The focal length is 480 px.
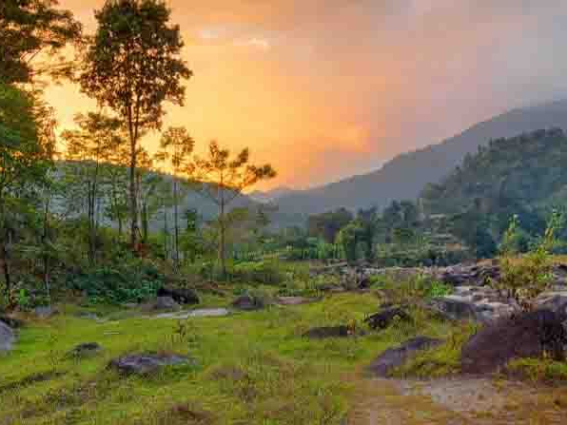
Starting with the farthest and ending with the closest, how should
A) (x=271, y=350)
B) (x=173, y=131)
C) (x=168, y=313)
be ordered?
(x=173, y=131) > (x=168, y=313) > (x=271, y=350)

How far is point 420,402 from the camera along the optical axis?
23.1 ft

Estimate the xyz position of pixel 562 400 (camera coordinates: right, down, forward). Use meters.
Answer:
(3.82, 2.58, 6.55)

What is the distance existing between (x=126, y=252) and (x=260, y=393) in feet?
73.7

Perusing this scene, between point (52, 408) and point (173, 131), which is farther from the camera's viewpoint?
point (173, 131)

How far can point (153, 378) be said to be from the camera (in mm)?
8634

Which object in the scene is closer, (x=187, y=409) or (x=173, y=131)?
(x=187, y=409)

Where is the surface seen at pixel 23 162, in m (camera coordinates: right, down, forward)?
(-9.13, -1.77, 17.13)

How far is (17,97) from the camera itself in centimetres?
1803

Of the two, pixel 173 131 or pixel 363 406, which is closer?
pixel 363 406

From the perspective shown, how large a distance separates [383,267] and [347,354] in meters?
64.5

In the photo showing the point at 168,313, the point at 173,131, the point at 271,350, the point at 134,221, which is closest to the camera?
the point at 271,350

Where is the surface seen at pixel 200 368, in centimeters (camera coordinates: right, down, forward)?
(-160, 300, 933)

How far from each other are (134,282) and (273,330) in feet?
39.8

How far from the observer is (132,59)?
29.3m

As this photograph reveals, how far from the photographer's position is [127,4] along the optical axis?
94.3ft

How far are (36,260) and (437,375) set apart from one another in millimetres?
19810

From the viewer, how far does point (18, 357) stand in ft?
37.6

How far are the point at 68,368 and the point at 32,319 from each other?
8036mm

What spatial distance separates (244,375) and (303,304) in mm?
14577

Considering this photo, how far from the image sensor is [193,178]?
3562 cm

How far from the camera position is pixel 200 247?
36235 mm

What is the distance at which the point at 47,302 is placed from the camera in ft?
62.8
